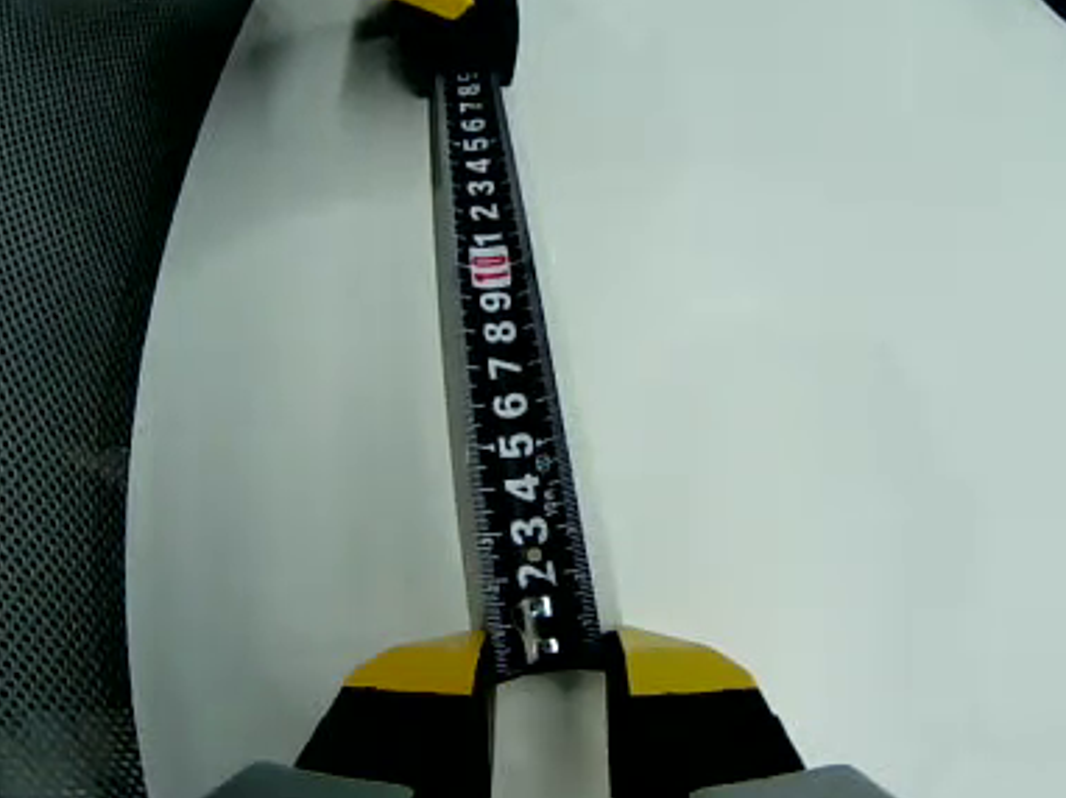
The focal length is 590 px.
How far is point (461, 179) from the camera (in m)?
0.173
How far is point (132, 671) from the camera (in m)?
0.120
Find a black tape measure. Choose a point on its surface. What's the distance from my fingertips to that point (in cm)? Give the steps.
Where the fingertips would meet: at (550, 627), depth ≈ 12.5 cm
Black tape measure: at (531, 598), depth ≈ 11.8 cm
Ahead = object depth - fingertip depth = 11.8 - 12.5 = -0.7 cm
Right of the fingertips ≈ -0.4 cm
Down from the fingertips ≈ -1.1 cm
Distance = √(ahead² + right² + down²) = √((-0.7)² + (-0.4)² + (-1.1)²) = 1.4 cm
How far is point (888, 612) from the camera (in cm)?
12.2
